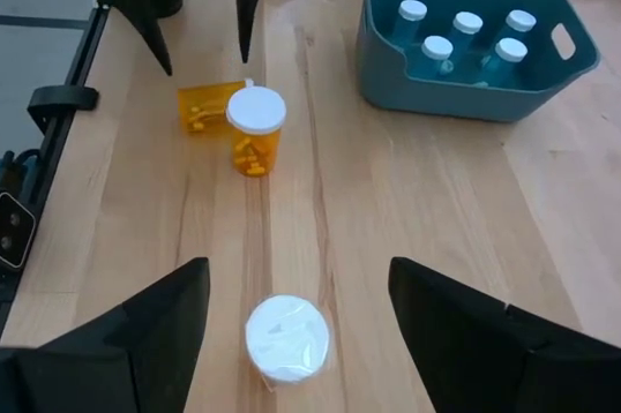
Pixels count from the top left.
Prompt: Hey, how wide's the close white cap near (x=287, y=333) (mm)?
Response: 45 mm

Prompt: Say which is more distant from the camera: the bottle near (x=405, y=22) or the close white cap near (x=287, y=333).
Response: The bottle

